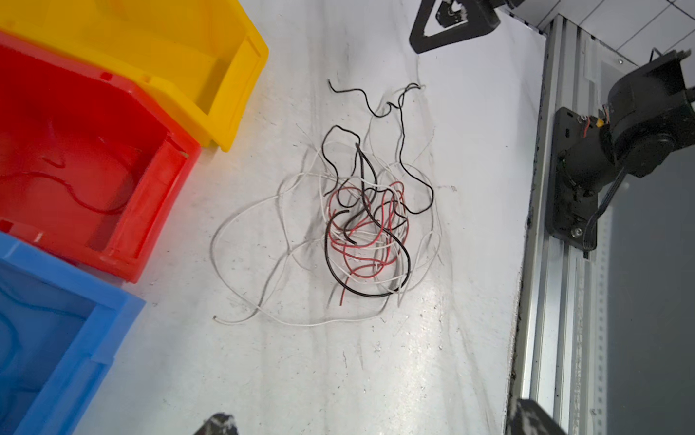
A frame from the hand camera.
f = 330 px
Between pixel [591, 371] and pixel [20, 106], which is nearer the lens?
Pixel [20, 106].
What is the depth value of pixel [304, 165]?
34.2cm.
Which of the two, pixel [460, 177] or pixel [59, 425], is further from the camera?
Pixel [460, 177].
From the camera, how far is pixel [614, 143]?
35.3cm.
